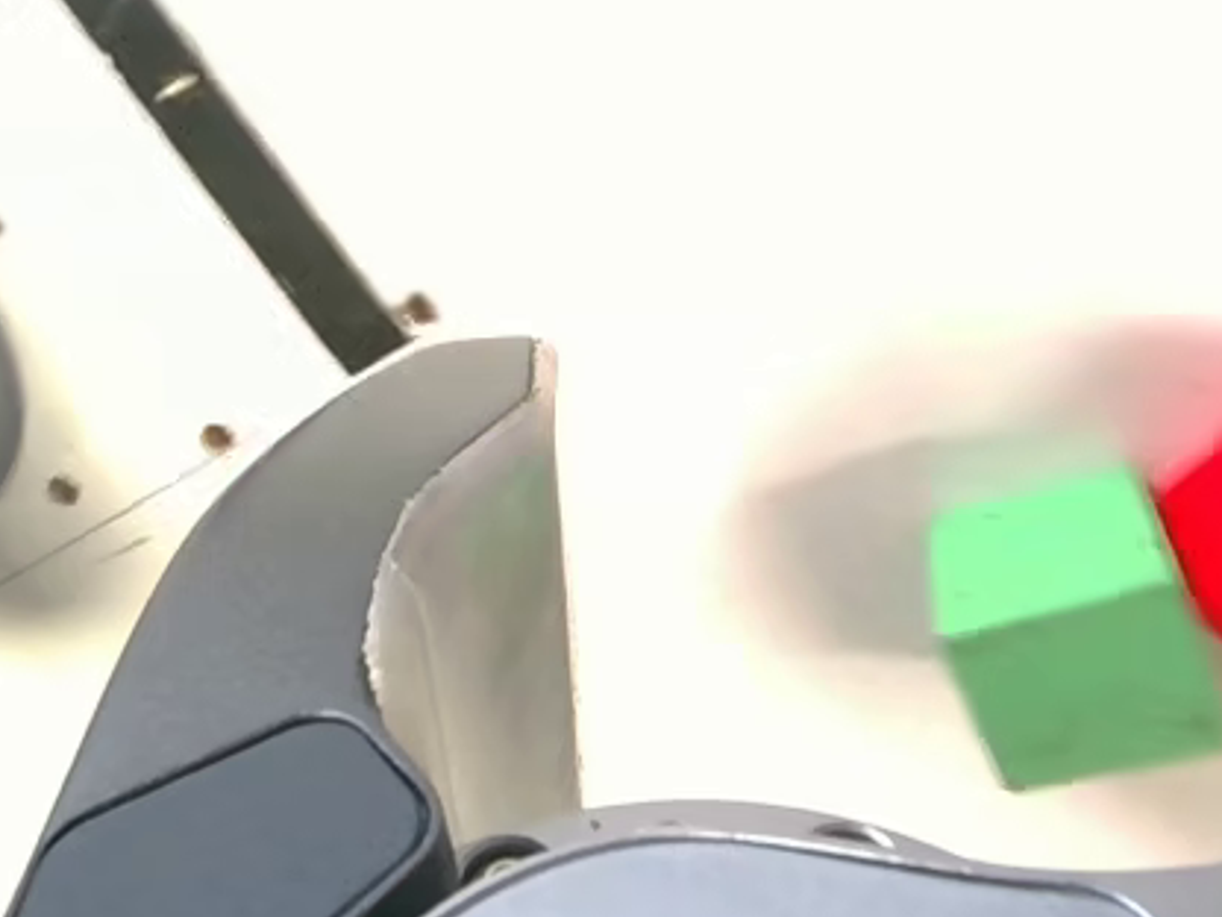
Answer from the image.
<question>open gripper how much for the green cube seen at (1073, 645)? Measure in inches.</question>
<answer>1.6in.</answer>
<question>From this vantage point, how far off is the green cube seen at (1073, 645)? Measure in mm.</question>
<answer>200mm.</answer>
